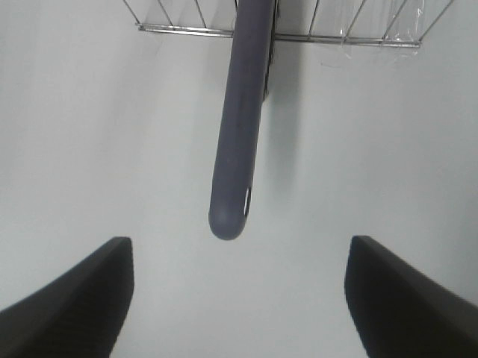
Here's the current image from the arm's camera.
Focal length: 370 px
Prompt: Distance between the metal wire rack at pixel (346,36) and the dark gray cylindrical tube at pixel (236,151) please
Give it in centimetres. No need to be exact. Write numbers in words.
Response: Twenty-two centimetres.

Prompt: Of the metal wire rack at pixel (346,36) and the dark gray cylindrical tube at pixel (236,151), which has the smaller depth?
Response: The dark gray cylindrical tube.

